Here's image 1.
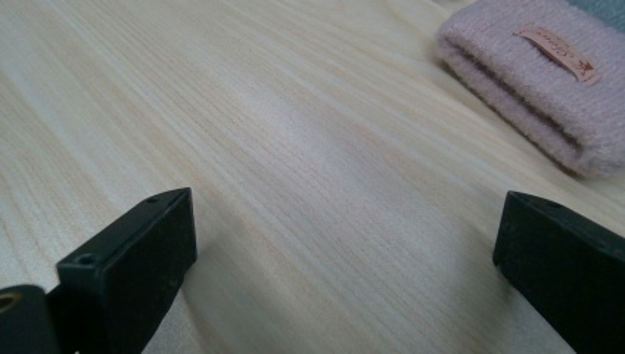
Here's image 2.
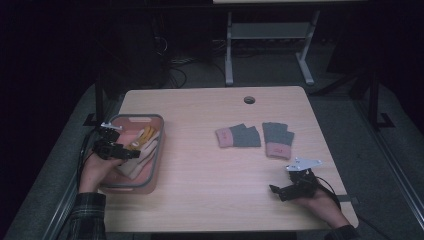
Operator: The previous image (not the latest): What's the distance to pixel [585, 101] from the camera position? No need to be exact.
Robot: 10 cm
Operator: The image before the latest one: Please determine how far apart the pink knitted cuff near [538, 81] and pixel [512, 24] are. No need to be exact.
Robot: 3 cm
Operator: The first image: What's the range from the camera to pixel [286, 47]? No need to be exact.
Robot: 14 cm
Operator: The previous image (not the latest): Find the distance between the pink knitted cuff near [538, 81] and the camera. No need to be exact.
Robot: 11 cm
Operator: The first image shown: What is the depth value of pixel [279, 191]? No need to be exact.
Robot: 11 cm
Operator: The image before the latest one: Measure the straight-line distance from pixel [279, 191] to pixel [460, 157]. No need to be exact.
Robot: 7 cm
